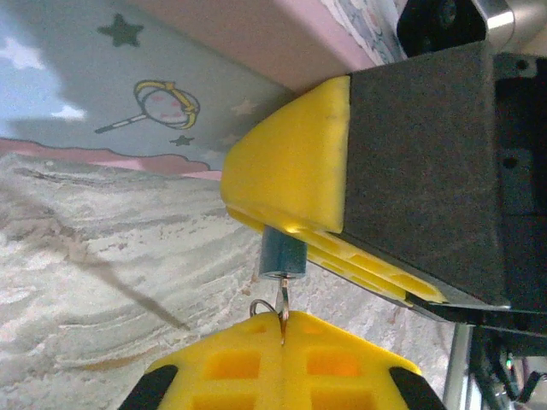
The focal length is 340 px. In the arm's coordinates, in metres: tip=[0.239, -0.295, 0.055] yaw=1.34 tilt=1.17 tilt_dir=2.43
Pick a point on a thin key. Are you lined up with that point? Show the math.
Thin key: pixel (282, 310)
Where the gripper would land if it went straight down: (282, 331)
Offset right in the image ~ -0.006 m
Offset up in the image ~ 0.004 m
Image right, in the arm's axes = (cos(yaw), sin(yaw)) = (cos(1.34), sin(1.34)) = (0.229, 0.973)
Image up, in the arm's axes = (-sin(yaw), cos(yaw)) = (-0.973, 0.229)
Move = offset right * image right + offset up * image up = -0.006 * (0.229, 0.973) + 0.004 * (-0.973, 0.229) = (-0.005, -0.005) m
New position = tip + move = (0.239, -0.295) + (-0.005, -0.005) = (0.234, -0.300) m
Distance to move = sqrt((-0.005)**2 + (-0.005)**2) = 0.007 m
Lined up (within 0.02 m)? 0.007 < 0.02, so yes
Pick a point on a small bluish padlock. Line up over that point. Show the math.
Small bluish padlock: pixel (282, 253)
Where the gripper would land if it went straight down: (282, 331)
Offset right in the image ~ -0.009 m
Offset up in the image ~ 0.017 m
Image right, in the arm's axes = (cos(yaw), sin(yaw)) = (cos(1.34), sin(1.34)) = (0.229, 0.973)
Image up, in the arm's axes = (-sin(yaw), cos(yaw)) = (-0.973, 0.229)
Move = offset right * image right + offset up * image up = -0.009 * (0.229, 0.973) + 0.017 * (-0.973, 0.229) = (-0.019, -0.005) m
New position = tip + move = (0.239, -0.295) + (-0.019, -0.005) = (0.220, -0.300) m
Distance to move = sqrt((-0.019)**2 + (-0.005)**2) = 0.01965 m
Lined up already (within 0.02 m)? 0.01965 < 0.02, so yes
